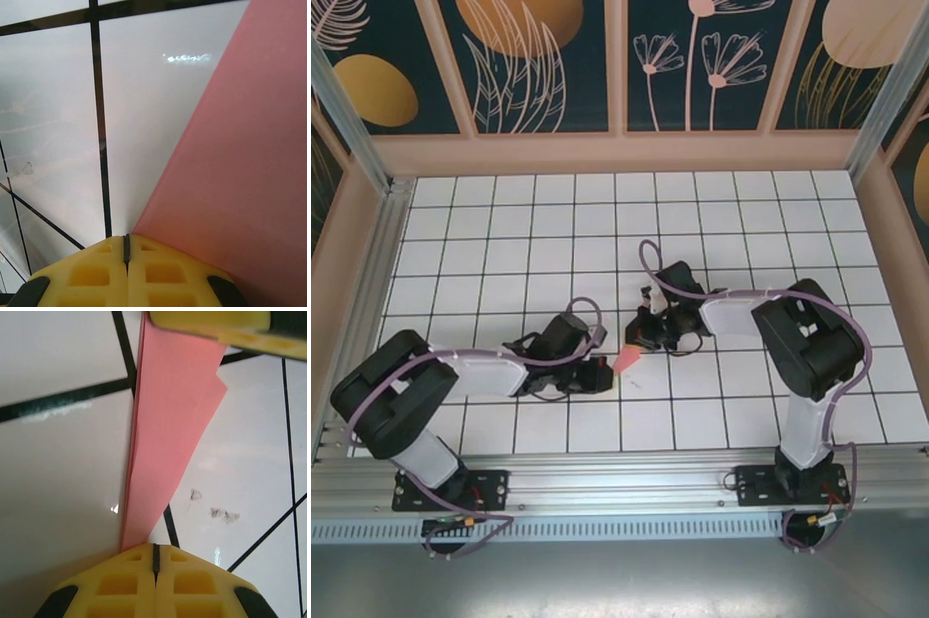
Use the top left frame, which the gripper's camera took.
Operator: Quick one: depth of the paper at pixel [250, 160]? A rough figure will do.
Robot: Looks like 5 cm.
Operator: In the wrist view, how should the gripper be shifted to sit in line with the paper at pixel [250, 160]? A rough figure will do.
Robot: Adjust 3 cm to the right and 5 cm up.
